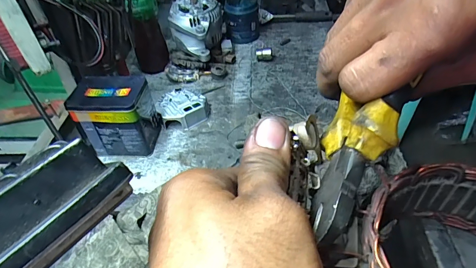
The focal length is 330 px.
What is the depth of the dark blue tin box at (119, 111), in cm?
62.1
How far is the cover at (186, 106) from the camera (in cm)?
69.7
